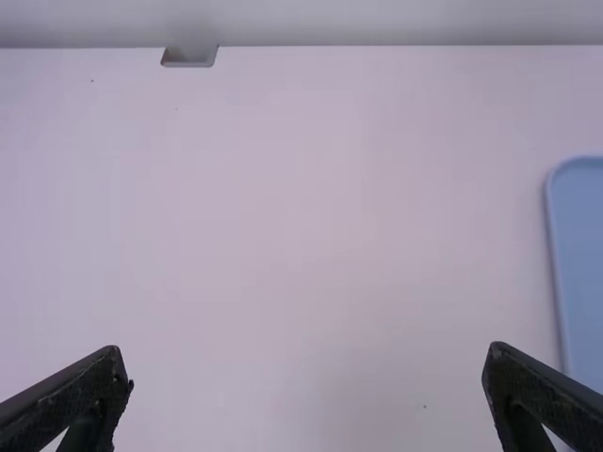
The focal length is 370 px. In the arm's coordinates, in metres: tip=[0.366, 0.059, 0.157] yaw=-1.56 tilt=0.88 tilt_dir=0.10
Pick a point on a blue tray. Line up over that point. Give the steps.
Blue tray: at (575, 185)
Going straight down, the gripper lands at: (337, 384)
Gap right in the picture ≈ 0.205 m
Gap up in the picture ≈ 0.150 m
Picture right, in the arm's axes = (cos(yaw), sin(yaw)) = (cos(-1.56), sin(-1.56)) = (0.011, -1.000)
Picture up, in the arm's axes = (-sin(yaw), cos(yaw)) = (1.000, 0.011)
Move = gap right * picture right + gap up * picture up = 0.205 * (0.011, -1.000) + 0.150 * (1.000, 0.011) = (0.152, -0.203) m
Goal = tip + move = (0.366, 0.059) + (0.152, -0.203) = (0.518, -0.144) m
Length of the move = sqrt(0.152^2 + (-0.203)^2) = 0.254 m
Lined up to begin with (within 0.02 m)? 0.254 >= 0.02, so no
